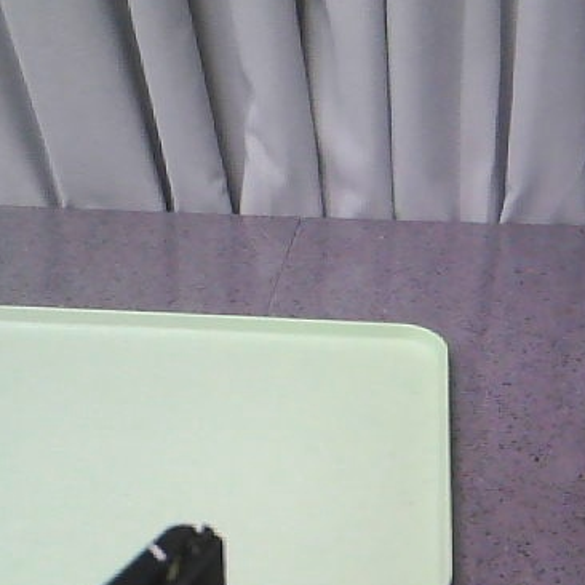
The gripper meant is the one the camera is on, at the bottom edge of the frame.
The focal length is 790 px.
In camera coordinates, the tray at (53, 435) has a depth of 45.4 centimetres.
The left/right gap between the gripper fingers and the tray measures 19.9 centimetres to the left.
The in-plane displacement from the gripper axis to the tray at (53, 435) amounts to 19.9 centimetres to the left and 12.9 centimetres down.
